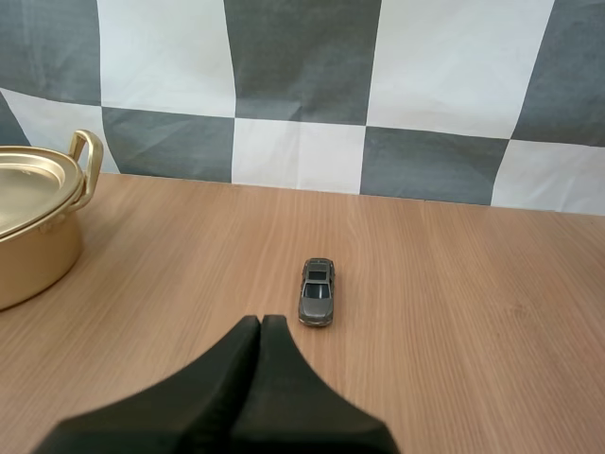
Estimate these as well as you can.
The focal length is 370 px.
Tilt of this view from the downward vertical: 55°
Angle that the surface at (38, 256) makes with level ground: 78°
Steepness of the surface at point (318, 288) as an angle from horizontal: 19°
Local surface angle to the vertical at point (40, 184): 85°
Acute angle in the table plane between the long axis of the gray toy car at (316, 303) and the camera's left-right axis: 85°
